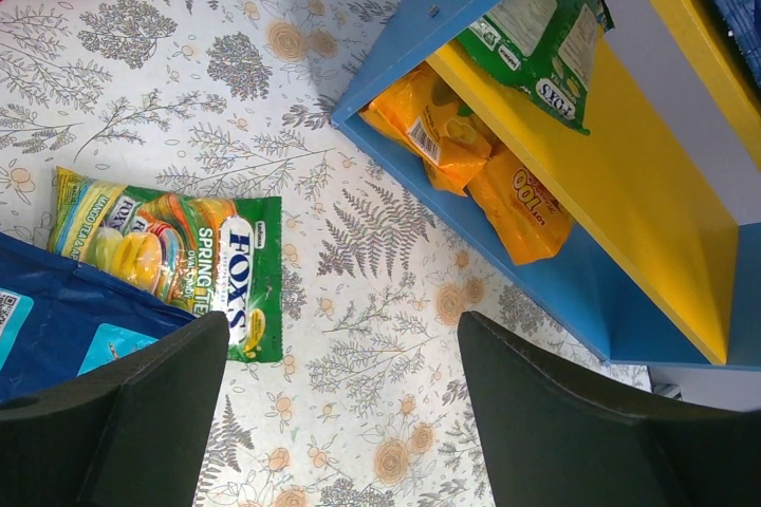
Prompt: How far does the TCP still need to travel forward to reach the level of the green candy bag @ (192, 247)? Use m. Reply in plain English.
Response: Moving straight along its axis, the tool tip reaches the level of the green candy bag @ (192, 247) after 0.137 m.

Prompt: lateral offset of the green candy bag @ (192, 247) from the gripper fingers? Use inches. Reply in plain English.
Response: To be in line with the green candy bag @ (192, 247), the fingertips should slide 4.5 in left.

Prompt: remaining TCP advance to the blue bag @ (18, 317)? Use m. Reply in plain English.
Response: Counting only the direction the gripper points, the blue bag @ (18, 317) is ahead of the jaw tips by 0.057 m.

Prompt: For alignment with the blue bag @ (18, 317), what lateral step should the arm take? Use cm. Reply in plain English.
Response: The left-right offset of the blue bag @ (18, 317) with respect to the end effector is 18.9 cm left.

